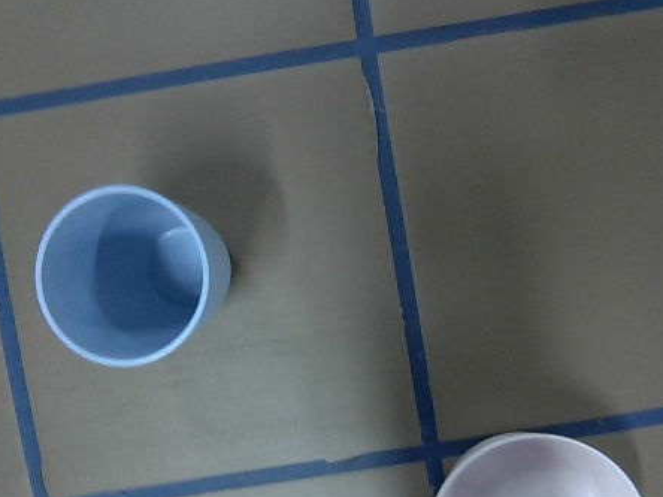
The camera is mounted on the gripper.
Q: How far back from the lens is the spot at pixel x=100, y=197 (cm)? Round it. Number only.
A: 33
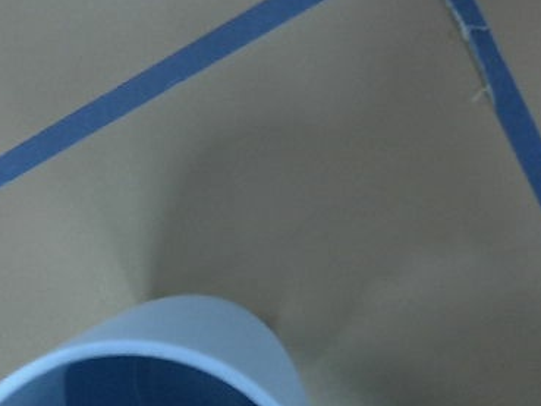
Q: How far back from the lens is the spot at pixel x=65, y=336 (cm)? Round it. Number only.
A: 28
